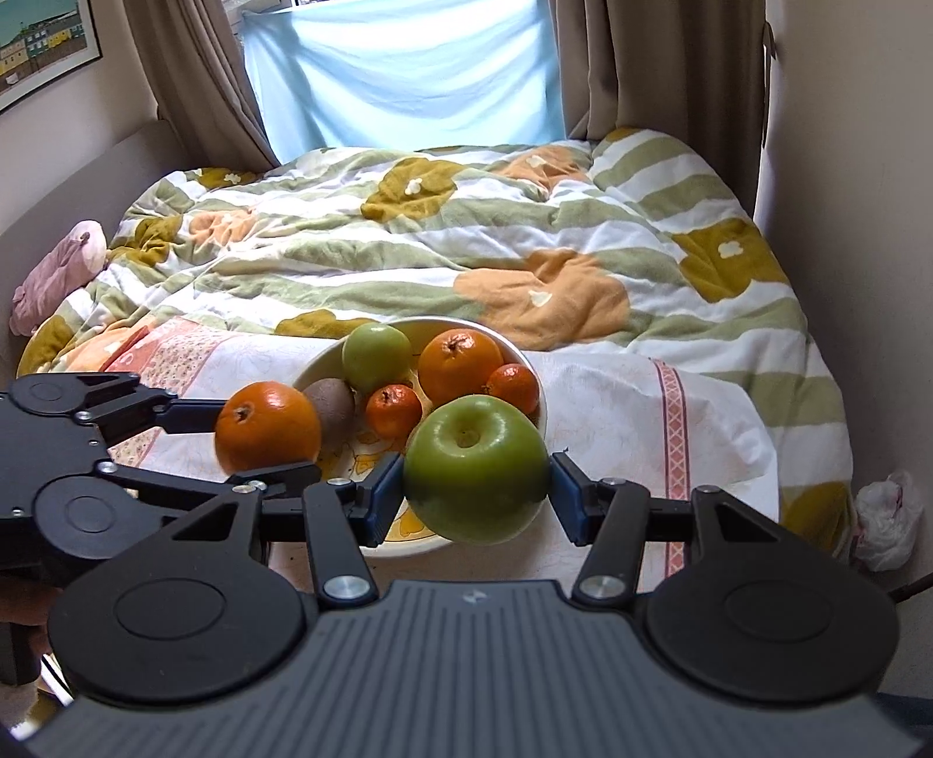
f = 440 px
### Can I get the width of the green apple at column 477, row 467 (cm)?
4.6 centimeters

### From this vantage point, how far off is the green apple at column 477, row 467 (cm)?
11.8 centimeters

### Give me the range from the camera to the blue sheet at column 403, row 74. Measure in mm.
1250 millimeters

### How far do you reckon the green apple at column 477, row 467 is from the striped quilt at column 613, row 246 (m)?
0.671 meters

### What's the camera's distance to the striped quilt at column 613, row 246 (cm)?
70.3 centimeters

